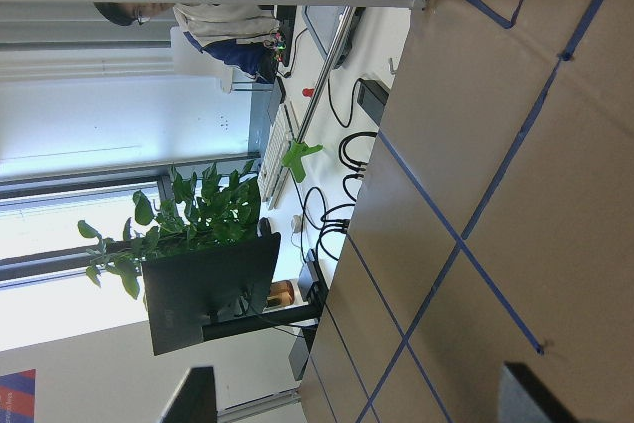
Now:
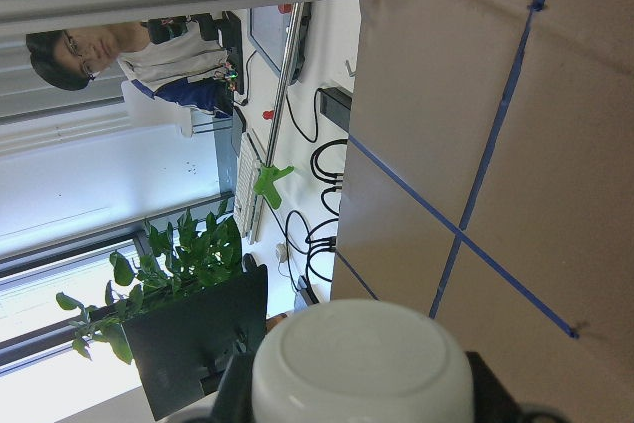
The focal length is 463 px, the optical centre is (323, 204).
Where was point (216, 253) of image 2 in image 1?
[234, 210]
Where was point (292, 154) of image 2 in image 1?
[323, 134]
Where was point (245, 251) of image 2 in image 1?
[262, 215]
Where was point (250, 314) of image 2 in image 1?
[258, 275]
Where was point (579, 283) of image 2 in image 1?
[554, 307]
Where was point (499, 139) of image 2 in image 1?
[511, 166]
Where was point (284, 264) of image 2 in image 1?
[297, 235]
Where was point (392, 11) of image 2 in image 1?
[439, 27]
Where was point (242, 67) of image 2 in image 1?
[291, 41]
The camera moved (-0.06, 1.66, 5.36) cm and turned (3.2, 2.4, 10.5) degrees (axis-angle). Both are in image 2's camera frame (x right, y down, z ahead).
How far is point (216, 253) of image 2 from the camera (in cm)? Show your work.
Match in image 1: (234, 210)
Lens distortion: small
Corrected for the turn = (234, 210) rotated by (-3.2, -2.4, -10.5) degrees = (218, 254)
Parallax in x = 218 - 216 = 2 px, too small to triangulate
Depth ≈ 296.5 cm
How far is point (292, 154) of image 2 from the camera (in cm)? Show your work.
Match in image 1: (323, 134)
Lens distortion: small
Corrected for the turn = (323, 134) rotated by (-3.2, -2.4, -10.5) degrees = (293, 163)
Parallax in y = 163 - 154 = 9 px, too small to triangulate
Depth ≈ 106.1 cm
